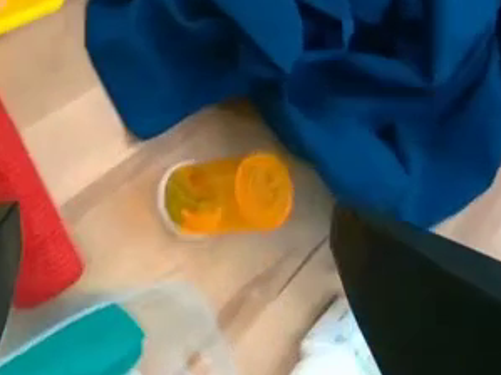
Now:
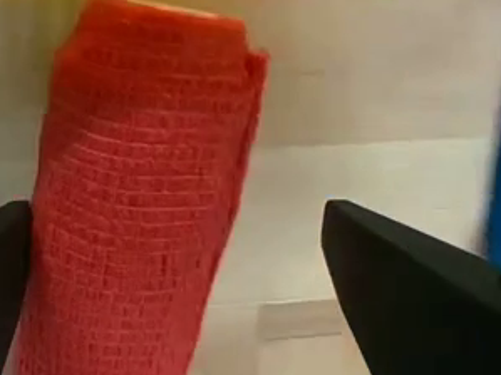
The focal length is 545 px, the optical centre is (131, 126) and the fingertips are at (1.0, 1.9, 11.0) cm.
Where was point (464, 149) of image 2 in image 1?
[94, 94]
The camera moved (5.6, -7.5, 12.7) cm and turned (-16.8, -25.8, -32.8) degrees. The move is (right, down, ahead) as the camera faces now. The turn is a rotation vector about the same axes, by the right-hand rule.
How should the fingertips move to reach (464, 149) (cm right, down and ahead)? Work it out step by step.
Same point in image 1: (94, 94)
Lens distortion: small
Without the rotation = (94, 94) rotated by (16.8, 25.8, 32.8) degrees = (422, -18)
Disparity in y = -18 - 149 = -167 px
Pixels from centre = -18 - 126 = -144 px
Depth = (focal length * move down - pixels from centre * move ahead) / disparity = (545 * (-7.5) - (-144) * 12.7) / (-167) = (-4087.5 - (-1828.8)) / (-167) = -2258.7 / (-167) = 13.5 cm
Right of the camera = (x - centre x) * depth / focal length = (464 - 131) * 13.5 / 545 = 8.2 cm
Down from the camera = (y - centre y) * depth / focal length = (149 - 126) * 13.5 / 545 = 0.6 cm
Offset = (right, down, depth) - fingertips = (8.2, 0.6, 13.5) - (1.0, 1.9, 11.0) = (7.2, -1.3, 2.5) cm
Would closing now pinch that exact spot? no
